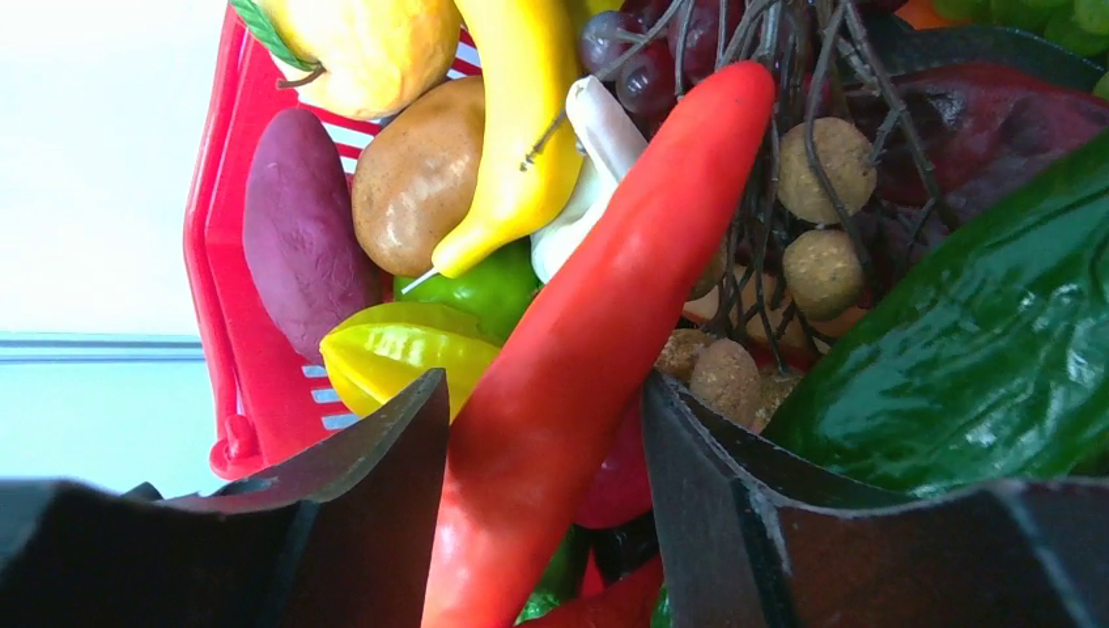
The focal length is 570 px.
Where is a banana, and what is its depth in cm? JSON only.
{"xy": [523, 118], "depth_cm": 17.8}
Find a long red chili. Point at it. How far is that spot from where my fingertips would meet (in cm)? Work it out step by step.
Where the fingertips would meet: pixel (545, 379), depth ≈ 15.0 cm
Long red chili: pixel (589, 340), depth ≈ 12.3 cm
Forward = object depth − fingertip depth = 12.3 − 15.0 = -2.7 cm
Right of the fingertips ≈ 1.0 cm
Down from the fingertips ≈ -1.1 cm
Distance = √(forward² + right² + down²) = √((-2.7)² + 1.0² + (-1.1)²) = 3.1 cm
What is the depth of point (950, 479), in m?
0.10
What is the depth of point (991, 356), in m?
0.09
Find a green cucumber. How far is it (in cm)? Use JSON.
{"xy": [968, 366], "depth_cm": 9.6}
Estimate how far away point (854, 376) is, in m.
0.11
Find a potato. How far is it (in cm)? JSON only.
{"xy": [412, 177], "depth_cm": 21.0}
